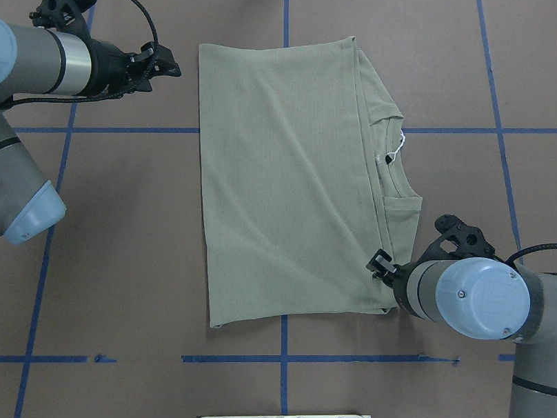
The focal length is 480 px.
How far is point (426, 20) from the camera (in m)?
0.988
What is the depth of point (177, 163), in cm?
87.3
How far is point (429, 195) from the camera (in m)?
0.854
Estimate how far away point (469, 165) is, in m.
0.884
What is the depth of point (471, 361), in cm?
75.8
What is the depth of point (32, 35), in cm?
51.4
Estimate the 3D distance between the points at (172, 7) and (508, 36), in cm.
68.7
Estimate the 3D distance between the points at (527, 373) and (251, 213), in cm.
48.3
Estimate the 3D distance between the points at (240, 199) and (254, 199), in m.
0.024
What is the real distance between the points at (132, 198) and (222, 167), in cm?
16.8
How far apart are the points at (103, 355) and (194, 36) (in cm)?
61.8
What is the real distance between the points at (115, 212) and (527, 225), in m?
0.713
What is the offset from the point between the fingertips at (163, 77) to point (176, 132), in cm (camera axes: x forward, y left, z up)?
12.6, 1.0, -7.2
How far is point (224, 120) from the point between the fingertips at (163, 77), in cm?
15.4
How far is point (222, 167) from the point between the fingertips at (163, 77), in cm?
18.4
